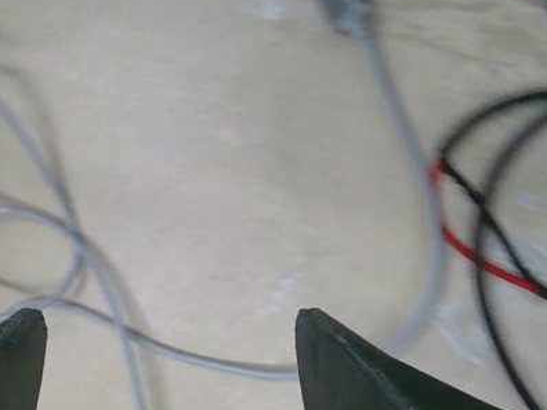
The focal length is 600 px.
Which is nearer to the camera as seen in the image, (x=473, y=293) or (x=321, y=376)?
(x=321, y=376)

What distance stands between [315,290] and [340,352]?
179mm

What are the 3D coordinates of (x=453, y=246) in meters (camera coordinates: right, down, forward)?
(0.078, 0.019, 0.279)

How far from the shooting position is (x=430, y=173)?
0.280 meters

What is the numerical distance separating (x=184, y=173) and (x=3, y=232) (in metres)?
0.113

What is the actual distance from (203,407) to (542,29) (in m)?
0.230

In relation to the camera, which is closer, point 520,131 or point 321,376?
point 321,376

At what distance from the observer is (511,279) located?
0.275 m

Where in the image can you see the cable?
(131,332)

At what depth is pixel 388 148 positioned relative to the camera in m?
0.282

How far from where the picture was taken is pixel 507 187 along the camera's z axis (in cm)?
27.5

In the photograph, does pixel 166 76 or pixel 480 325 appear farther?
pixel 166 76

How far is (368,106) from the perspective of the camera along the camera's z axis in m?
0.283

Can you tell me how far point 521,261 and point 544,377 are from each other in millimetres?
52

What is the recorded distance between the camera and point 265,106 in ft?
0.956

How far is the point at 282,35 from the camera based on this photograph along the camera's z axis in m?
0.289

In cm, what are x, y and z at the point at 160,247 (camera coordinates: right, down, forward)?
(-5.8, 2.2, 30.4)

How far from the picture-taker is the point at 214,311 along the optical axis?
30.0cm
